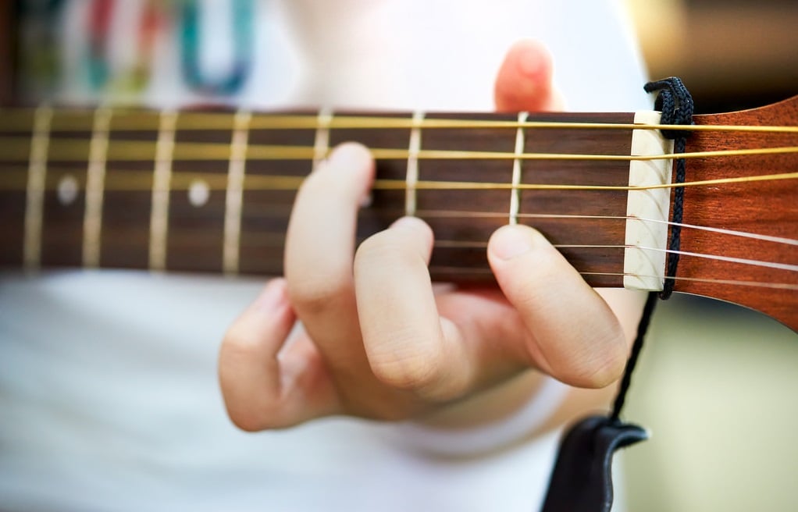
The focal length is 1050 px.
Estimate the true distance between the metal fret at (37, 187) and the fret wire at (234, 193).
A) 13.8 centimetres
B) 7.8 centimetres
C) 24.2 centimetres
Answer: B)
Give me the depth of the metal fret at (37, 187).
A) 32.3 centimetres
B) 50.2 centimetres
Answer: A)
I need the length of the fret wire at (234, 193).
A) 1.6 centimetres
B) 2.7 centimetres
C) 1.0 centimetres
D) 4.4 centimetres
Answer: D)
